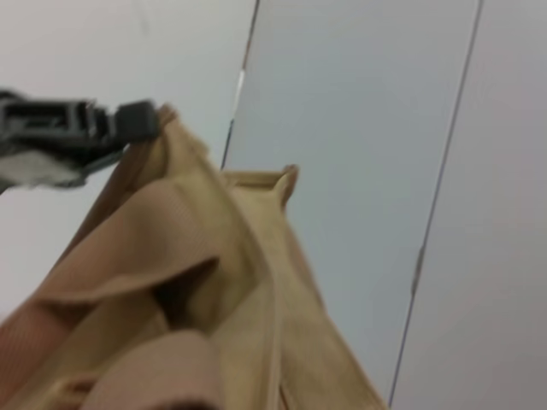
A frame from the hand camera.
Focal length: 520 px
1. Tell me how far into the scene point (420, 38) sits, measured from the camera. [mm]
566
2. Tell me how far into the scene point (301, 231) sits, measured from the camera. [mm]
678
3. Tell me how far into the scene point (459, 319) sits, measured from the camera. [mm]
505
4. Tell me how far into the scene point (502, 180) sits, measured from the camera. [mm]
482
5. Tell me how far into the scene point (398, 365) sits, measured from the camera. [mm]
556
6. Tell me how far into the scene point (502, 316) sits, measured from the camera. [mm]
474
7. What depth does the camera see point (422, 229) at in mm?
543
